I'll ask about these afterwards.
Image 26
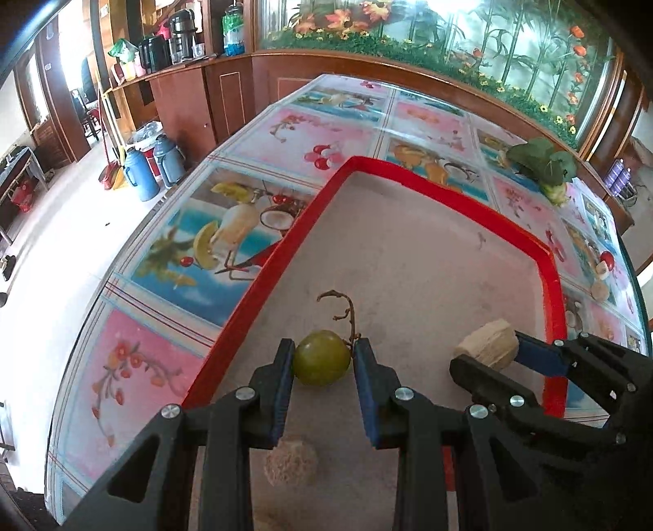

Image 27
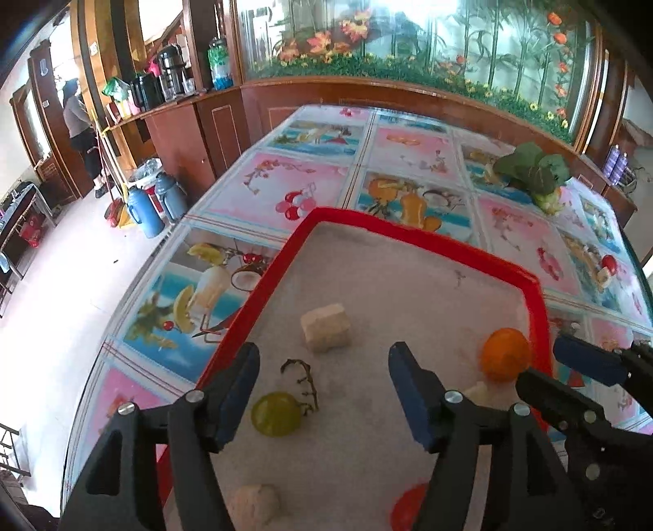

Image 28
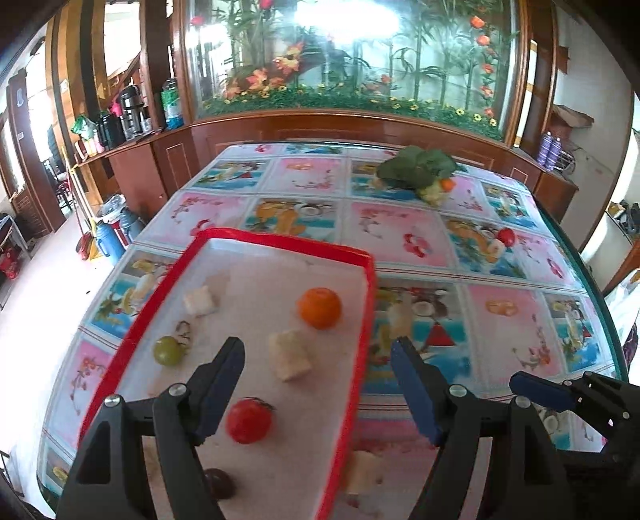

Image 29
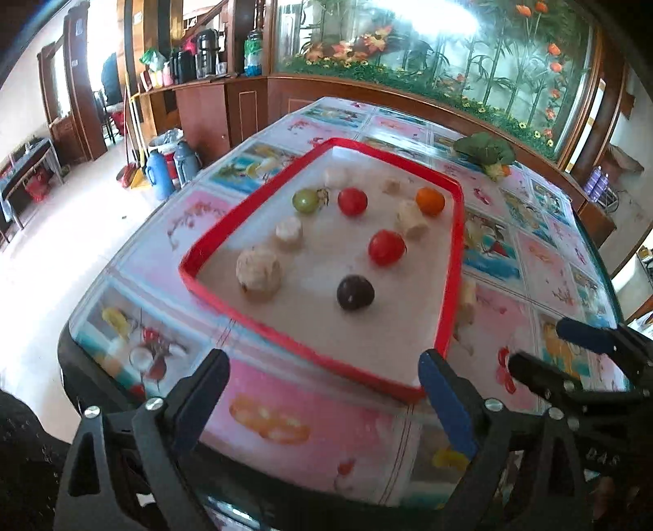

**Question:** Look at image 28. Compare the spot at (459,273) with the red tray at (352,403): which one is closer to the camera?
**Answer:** The red tray at (352,403)

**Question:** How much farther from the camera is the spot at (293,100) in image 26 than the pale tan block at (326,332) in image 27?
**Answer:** 150 millimeters

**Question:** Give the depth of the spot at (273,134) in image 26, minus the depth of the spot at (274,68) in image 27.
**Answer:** -616 millimeters

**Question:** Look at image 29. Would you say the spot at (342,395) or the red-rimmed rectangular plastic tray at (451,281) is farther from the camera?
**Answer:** The red-rimmed rectangular plastic tray at (451,281)

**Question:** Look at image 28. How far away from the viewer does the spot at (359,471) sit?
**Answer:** ~113 millimeters

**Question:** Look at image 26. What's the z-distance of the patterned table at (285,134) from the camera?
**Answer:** ~236 millimeters

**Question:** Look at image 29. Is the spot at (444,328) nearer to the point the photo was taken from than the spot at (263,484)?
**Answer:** No

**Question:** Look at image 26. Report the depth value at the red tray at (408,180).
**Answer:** ~176 millimeters

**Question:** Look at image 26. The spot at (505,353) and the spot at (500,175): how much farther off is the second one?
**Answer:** ~148 millimeters

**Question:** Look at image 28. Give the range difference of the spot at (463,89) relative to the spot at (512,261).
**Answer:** ~560 millimeters

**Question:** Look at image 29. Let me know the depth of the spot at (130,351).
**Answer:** ~150 millimeters

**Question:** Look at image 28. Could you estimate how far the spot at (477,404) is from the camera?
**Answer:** ~62 millimeters

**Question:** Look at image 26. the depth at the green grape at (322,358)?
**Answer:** ~104 millimeters

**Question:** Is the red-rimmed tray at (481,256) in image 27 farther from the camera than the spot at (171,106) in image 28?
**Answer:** No

